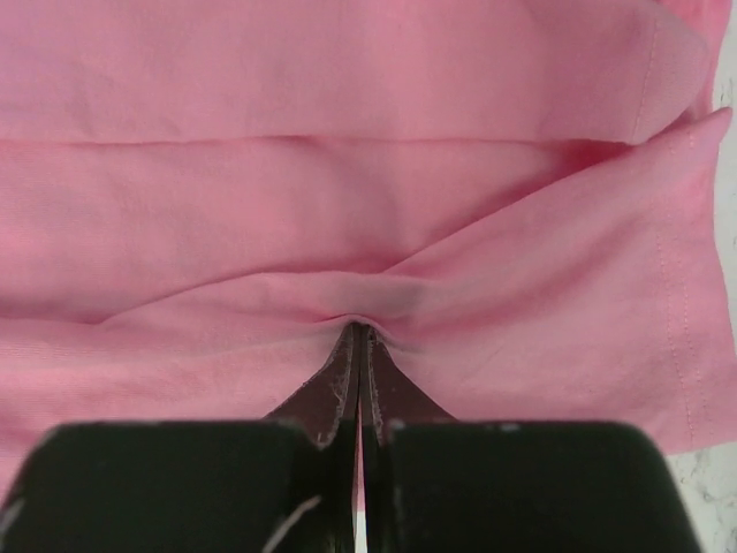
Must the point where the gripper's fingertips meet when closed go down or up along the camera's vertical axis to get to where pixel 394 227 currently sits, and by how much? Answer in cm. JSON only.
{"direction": "up", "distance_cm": 3.7}

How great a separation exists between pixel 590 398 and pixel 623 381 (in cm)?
1.3

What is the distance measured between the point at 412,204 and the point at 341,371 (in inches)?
2.49

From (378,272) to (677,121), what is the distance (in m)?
0.10

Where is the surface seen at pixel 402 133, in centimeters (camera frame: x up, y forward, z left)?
(4.4, 13.8, -1.1)

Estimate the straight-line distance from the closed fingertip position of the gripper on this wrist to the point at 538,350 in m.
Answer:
0.06

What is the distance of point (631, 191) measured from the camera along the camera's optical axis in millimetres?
138

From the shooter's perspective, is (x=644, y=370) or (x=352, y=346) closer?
(x=352, y=346)

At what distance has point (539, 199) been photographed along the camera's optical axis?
139 millimetres

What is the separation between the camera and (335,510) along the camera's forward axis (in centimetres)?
5.7

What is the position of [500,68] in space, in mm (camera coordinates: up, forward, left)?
(64, 137, -41)

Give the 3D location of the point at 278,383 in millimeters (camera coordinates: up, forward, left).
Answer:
(-35, 148, 29)

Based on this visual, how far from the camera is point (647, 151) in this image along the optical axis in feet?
0.44

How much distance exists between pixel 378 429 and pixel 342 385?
0.086ft

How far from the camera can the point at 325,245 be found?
143mm

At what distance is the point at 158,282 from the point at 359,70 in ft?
0.30

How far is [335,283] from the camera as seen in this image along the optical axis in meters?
0.14

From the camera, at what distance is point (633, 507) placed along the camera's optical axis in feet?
0.10

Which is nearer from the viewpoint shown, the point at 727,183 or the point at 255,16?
the point at 255,16

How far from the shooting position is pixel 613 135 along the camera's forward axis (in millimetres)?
133

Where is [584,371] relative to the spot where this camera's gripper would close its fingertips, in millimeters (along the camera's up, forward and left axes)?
(-11, 4, -76)

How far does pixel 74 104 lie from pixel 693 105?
0.19 m

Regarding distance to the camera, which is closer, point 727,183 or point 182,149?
point 182,149

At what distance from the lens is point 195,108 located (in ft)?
0.45

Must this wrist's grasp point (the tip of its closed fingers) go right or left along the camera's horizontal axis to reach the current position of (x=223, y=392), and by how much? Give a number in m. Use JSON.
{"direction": "left", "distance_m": 0.045}
